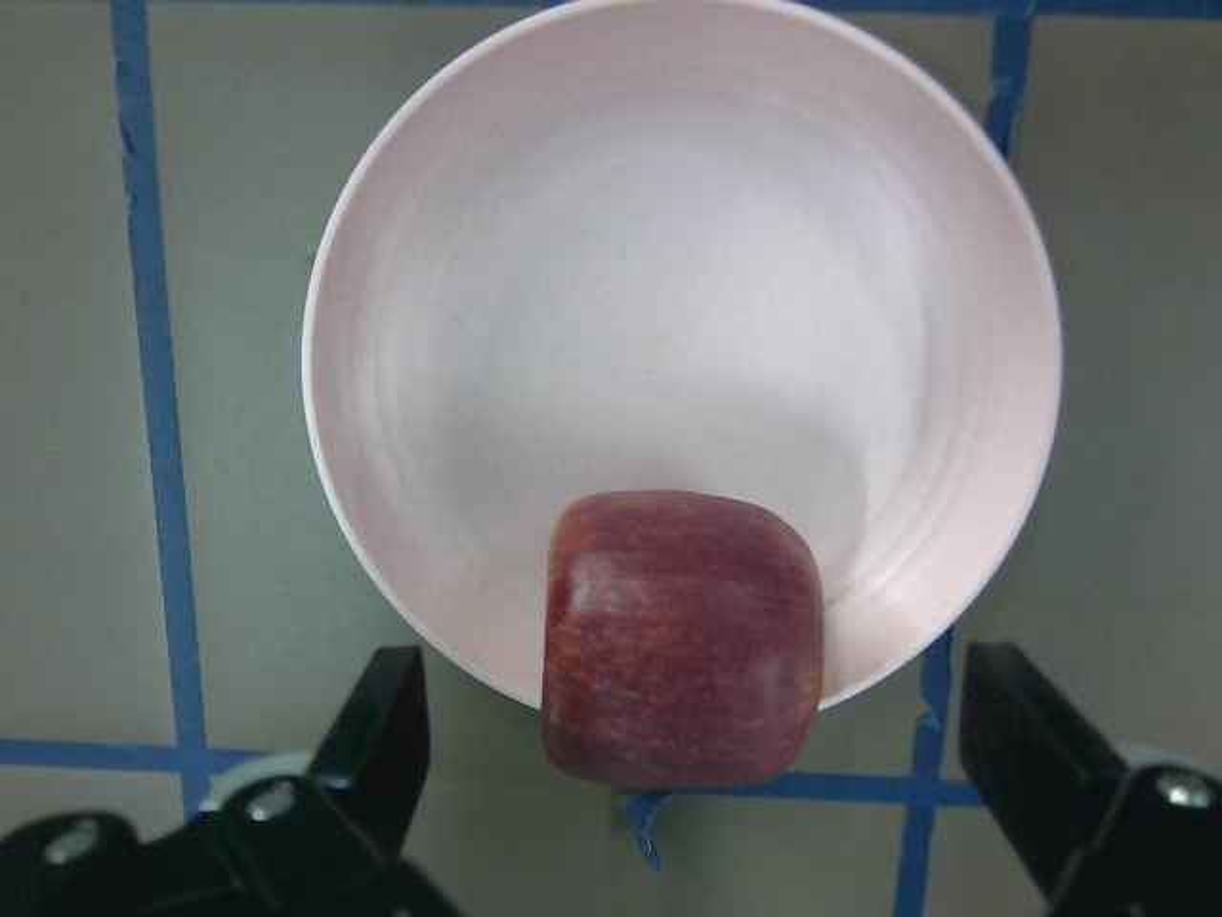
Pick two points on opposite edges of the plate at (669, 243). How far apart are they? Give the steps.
True size ~ 19.2 cm
Opposite edges: (304, 355), (1058, 350)
Size in pixels = sqrt((1058 - 304)**2 + (355 - 350)**2) = 754 px
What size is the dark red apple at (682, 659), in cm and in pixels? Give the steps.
True size ~ 7.2 cm
Opposite edges: (682, 491), (682, 788)
Size in pixels = 788 - 491 = 297 px
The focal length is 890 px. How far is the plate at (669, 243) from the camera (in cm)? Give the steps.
Depth = focal length * true size / size in pixels = 890 * 19.2 / 754 = 22.7 cm
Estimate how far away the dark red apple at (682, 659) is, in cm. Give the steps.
Depth = focal length * true size / size in pixels = 890 * 7.2 / 297 = 21.6 cm
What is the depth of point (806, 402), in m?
0.254
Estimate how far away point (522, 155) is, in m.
0.235
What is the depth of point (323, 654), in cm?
28.2
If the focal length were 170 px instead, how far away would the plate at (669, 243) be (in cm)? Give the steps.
Depth = focal length * true size / size in pixels = 170 * 19.2 / 754 = 4.3 cm
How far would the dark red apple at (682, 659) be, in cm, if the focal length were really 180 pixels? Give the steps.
Depth = focal length * true size / size in pixels = 180 * 7.2 / 297 = 4.4 cm
